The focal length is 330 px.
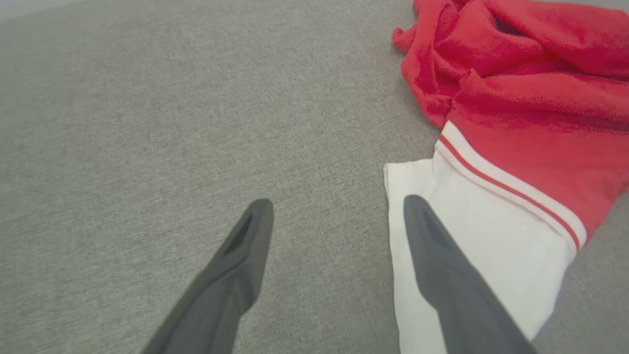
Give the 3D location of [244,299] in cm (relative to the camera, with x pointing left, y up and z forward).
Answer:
(1.7, -3.0, 8.2)

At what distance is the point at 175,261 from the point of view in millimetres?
185

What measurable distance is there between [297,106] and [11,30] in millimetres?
292

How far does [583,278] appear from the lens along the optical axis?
173mm

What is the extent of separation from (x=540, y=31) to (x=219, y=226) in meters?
0.252

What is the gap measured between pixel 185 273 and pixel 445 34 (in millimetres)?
223

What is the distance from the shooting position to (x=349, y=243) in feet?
0.609

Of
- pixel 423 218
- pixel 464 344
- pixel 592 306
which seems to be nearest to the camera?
pixel 464 344

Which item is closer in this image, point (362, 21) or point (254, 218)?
point (254, 218)

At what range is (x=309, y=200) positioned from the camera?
19.9 centimetres

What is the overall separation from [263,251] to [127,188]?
15.2 centimetres

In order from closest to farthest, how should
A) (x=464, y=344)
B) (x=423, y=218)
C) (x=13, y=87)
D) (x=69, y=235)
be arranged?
(x=464, y=344), (x=423, y=218), (x=69, y=235), (x=13, y=87)

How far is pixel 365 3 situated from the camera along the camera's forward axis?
306 millimetres

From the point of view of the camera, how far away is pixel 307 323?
0.552 feet

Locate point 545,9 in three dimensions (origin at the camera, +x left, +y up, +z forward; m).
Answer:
(-0.169, 0.124, 0.223)

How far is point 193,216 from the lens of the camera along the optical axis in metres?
0.197

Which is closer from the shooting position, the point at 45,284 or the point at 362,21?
the point at 45,284

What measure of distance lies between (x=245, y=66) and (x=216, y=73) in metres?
0.021

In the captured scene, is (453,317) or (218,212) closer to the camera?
(453,317)

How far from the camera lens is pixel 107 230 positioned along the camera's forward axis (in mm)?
195

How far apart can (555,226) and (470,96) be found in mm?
89

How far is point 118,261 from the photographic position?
0.610 feet

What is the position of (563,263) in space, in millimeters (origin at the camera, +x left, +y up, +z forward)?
(-125, -44, 151)
